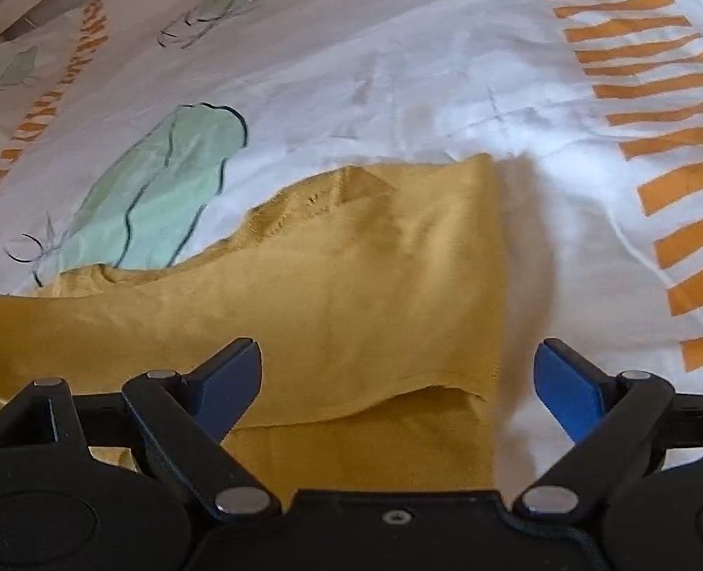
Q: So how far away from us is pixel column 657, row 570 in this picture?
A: 1.6 in
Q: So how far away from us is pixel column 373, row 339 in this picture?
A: 8.7 in
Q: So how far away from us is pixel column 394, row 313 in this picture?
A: 8.9 in
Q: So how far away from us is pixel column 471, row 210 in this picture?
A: 9.3 in
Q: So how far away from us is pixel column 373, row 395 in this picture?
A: 8.0 in
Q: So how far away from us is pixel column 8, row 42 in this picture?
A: 36.7 in
